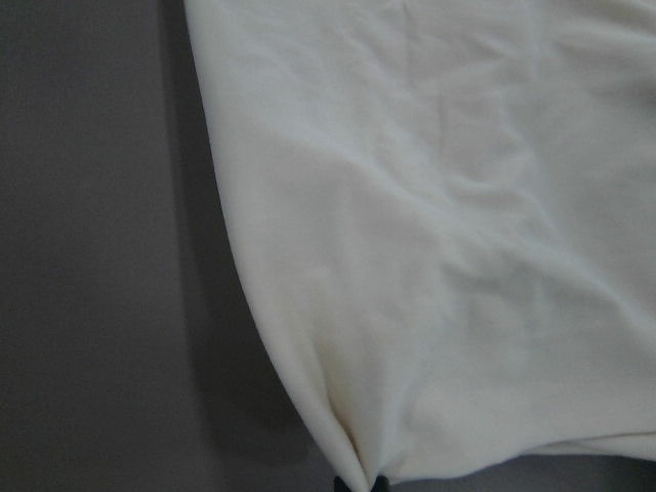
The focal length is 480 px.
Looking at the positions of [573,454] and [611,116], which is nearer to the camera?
[573,454]

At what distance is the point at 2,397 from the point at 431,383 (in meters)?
0.14

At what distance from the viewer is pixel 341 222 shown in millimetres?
168

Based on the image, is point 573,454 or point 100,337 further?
point 573,454

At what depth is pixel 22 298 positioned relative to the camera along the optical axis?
0.522 feet

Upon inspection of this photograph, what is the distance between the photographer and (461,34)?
20.0cm

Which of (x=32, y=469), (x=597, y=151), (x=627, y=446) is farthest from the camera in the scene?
(x=597, y=151)

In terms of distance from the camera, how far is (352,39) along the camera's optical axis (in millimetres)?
192

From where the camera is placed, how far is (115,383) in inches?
6.44

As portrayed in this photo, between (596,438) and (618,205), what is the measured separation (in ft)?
0.32

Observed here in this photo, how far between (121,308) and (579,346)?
173 mm

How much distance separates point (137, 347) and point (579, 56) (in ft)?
0.72

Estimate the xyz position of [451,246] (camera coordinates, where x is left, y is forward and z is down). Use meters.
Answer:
(-0.045, 0.176, -0.001)

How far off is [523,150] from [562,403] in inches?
4.03

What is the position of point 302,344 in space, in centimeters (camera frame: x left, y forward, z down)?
(0.8, 15.2, 3.1)

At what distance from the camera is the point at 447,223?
18.1 centimetres

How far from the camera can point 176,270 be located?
0.560 ft

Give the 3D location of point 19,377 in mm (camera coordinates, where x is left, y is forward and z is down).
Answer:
(102, 157, 43)

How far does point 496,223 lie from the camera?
18.9 cm

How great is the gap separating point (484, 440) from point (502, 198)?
93 mm

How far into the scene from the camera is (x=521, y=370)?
0.589 feet

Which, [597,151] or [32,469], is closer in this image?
[32,469]

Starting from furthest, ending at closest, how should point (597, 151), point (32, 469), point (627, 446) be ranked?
point (597, 151) → point (627, 446) → point (32, 469)
